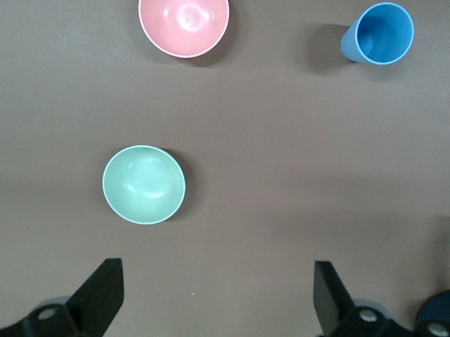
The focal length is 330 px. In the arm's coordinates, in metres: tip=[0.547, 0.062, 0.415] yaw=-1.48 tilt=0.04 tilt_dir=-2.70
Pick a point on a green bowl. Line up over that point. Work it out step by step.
Green bowl: pixel (143, 177)
Where the gripper would land: (231, 147)
Gap right in the picture ≈ -0.158 m
Gap up in the picture ≈ -0.052 m
Picture right, in the arm's axes = (cos(yaw), sin(yaw)) = (cos(-1.48), sin(-1.48)) = (0.091, -0.996)
Picture up, in the arm's axes = (-sin(yaw), cos(yaw)) = (0.996, 0.091)
Move = gap right × picture right + gap up × picture up = -0.158 × (0.091, -0.996) + (-0.052) × (0.996, 0.091) = (-0.066, 0.153) m
Goal = tip + move = (0.547, 0.062) + (-0.066, 0.153) = (0.481, 0.215) m
Distance to move = √((-0.066)² + 0.153²) = 0.167 m
Already lined up (within 0.02 m)? 0.167 ≥ 0.02, so no
